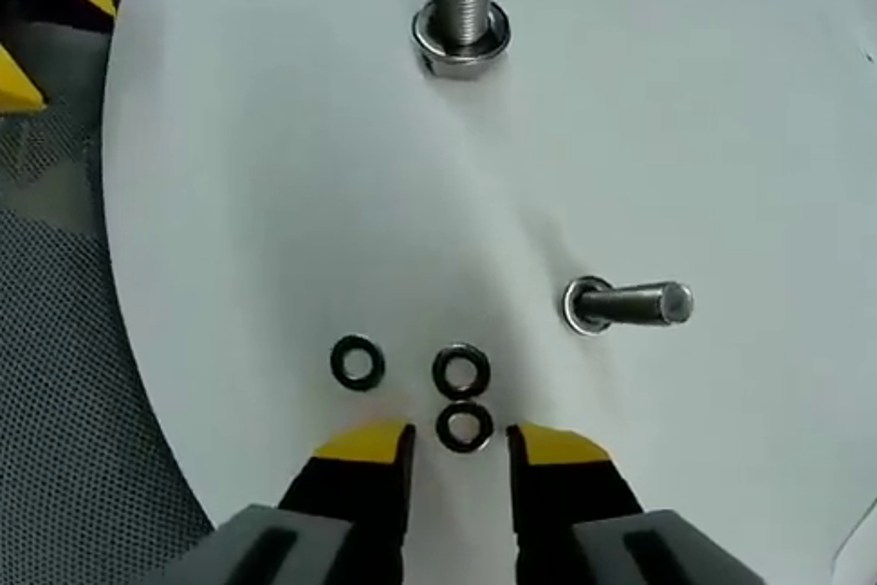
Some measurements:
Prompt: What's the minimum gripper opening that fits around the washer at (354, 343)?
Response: Roughly 0.8 in

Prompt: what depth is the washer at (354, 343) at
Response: Roughly 5.0 in

